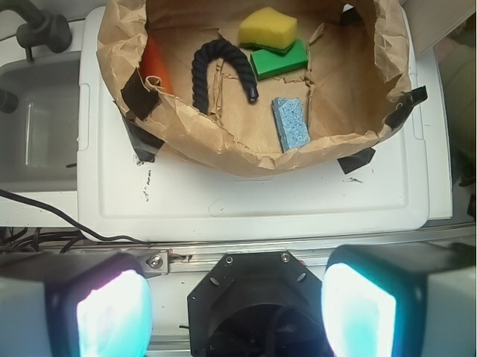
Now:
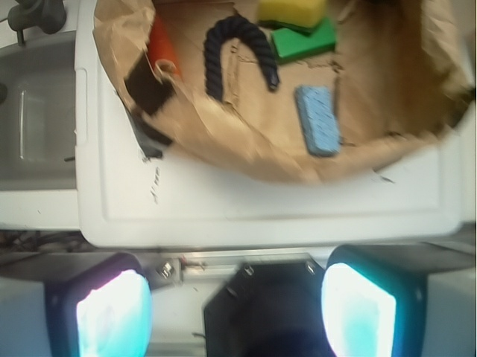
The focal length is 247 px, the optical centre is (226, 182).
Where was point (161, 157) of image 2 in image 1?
[153, 160]
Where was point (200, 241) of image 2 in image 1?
[187, 237]
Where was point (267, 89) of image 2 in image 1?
[248, 102]
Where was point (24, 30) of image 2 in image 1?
[33, 48]
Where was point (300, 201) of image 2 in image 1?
[278, 200]
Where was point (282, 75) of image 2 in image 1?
[260, 89]
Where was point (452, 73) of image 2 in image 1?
[398, 82]
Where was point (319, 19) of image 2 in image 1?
[291, 41]
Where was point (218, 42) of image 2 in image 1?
[204, 61]
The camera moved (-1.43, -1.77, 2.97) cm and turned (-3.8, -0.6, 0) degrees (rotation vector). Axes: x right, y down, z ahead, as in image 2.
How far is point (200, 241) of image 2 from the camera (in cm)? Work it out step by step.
In image 1: (187, 237)
Lens distortion: small
With the camera's turn undone = (187, 237) rotated by (3.8, 0.6, 0) degrees = (190, 220)
Parallax in y = 220 − 241 = -21 px
Pixels from centre = 220 − 182 = 38 px
Depth = (focal length × move down − pixels from centre × move ahead) / parallax = (247 × (-1.77) − 38 × 2.97) / (-21) = (-437.19 − 112.86) / (-21) = -550.05 / (-21) = 26.2 cm
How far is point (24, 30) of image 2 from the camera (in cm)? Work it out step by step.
In image 1: (33, 48)
Lens distortion: too large to triangulate
Depth ≈ 26.9 cm
